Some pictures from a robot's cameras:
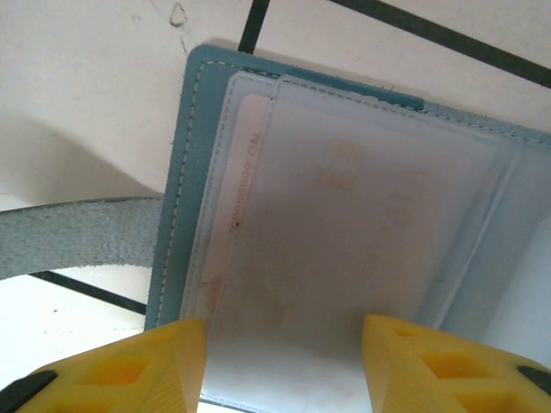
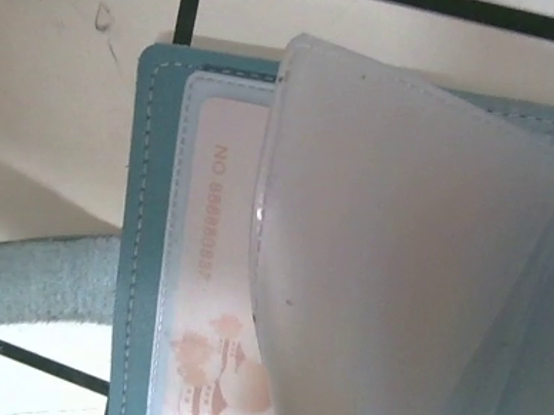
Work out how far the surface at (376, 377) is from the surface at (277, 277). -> 2.8 cm.
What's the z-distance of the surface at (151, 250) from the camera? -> 12.2 cm.
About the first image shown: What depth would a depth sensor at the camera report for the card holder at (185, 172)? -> 8.9 cm.
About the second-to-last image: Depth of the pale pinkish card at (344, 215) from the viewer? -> 8.8 cm.
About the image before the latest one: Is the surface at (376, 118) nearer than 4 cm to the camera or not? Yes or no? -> No.
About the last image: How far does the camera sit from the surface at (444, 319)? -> 10.5 cm.
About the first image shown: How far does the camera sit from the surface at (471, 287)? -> 9.4 cm.
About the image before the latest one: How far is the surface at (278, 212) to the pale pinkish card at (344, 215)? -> 1.7 cm.
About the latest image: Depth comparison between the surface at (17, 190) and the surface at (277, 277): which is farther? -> The surface at (17, 190).
